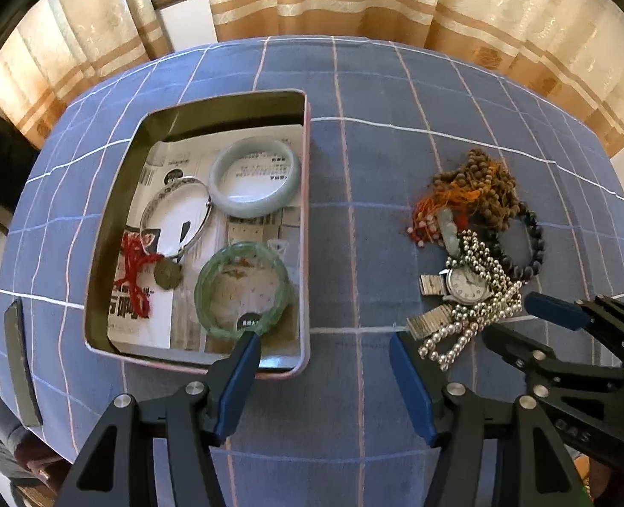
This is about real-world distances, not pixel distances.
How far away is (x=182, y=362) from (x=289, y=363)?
0.08 meters

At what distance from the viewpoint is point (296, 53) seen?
0.26 meters

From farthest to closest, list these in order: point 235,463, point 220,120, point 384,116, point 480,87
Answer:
point 480,87, point 384,116, point 220,120, point 235,463

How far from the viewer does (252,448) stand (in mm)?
136

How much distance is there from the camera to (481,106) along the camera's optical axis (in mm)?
243

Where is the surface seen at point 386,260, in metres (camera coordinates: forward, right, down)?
(0.179, 0.052, 0.005)

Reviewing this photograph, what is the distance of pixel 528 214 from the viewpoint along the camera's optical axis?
7.40 inches

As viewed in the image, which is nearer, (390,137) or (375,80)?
(390,137)

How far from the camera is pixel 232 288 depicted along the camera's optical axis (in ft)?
0.57

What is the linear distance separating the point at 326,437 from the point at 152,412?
0.12 m

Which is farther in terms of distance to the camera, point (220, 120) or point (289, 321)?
point (220, 120)

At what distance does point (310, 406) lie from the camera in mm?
147

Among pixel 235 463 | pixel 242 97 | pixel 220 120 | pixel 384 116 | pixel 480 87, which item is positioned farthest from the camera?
pixel 480 87

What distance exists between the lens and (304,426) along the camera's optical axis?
142 millimetres

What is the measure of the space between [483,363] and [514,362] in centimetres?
5.6

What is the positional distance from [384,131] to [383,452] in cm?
26.3

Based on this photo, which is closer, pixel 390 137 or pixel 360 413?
pixel 360 413

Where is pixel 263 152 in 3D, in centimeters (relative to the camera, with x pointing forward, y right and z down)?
(21.1, -4.1, -8.6)

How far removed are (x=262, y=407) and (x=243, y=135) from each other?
8.58 inches

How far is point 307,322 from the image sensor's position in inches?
4.96

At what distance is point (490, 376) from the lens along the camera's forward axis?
0.488ft

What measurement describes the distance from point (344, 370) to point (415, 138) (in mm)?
210

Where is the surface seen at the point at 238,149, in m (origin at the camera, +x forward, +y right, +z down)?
(0.201, -0.062, -0.087)
